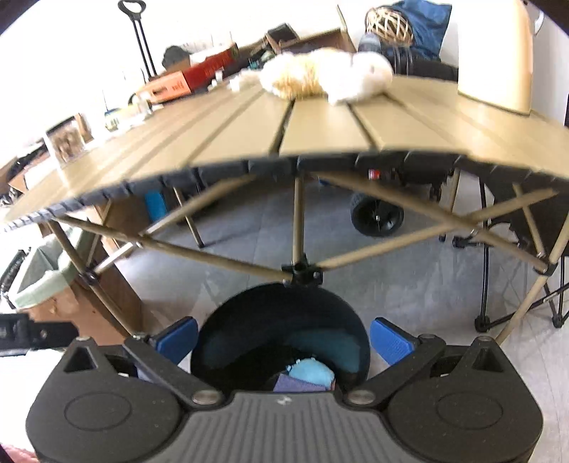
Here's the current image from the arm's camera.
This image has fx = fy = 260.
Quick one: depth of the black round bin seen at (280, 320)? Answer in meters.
about 0.430 m
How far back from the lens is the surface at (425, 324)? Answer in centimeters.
about 57.2 cm
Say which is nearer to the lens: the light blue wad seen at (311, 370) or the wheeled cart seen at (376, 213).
the light blue wad
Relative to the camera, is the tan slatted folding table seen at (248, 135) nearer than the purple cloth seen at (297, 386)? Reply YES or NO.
YES
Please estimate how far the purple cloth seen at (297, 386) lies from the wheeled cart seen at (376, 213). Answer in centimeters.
about 53.8 cm
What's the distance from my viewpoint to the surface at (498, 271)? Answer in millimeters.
about 633 mm
